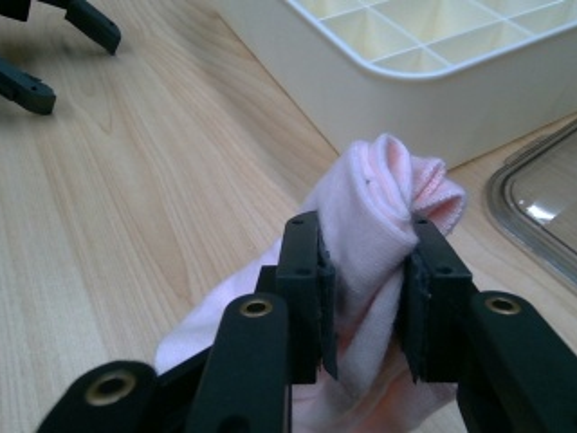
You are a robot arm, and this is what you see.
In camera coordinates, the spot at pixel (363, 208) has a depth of 80 mm.
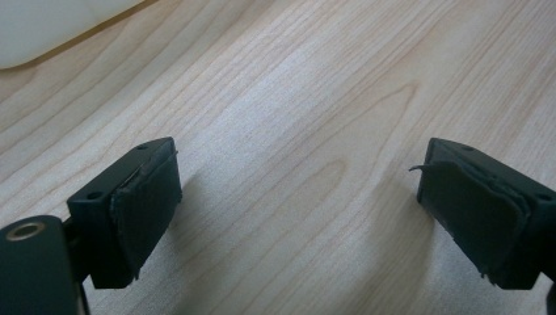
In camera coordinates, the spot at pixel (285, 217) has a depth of 97 mm.
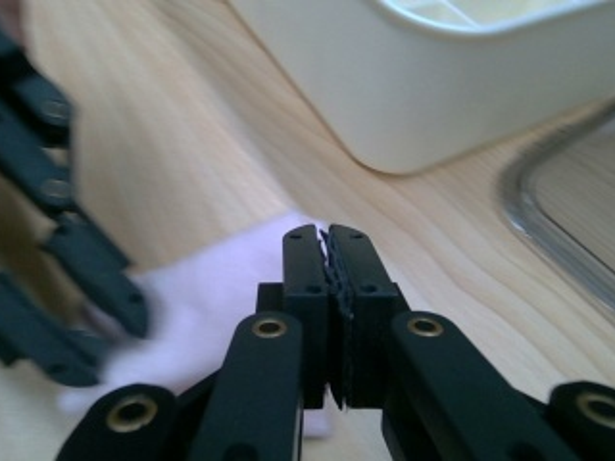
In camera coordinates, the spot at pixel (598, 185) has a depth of 208 mm.
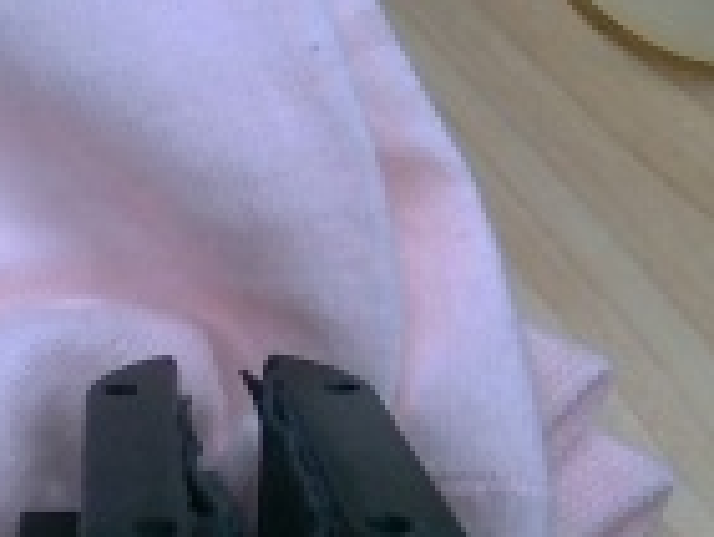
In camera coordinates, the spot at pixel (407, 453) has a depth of 80 mm.
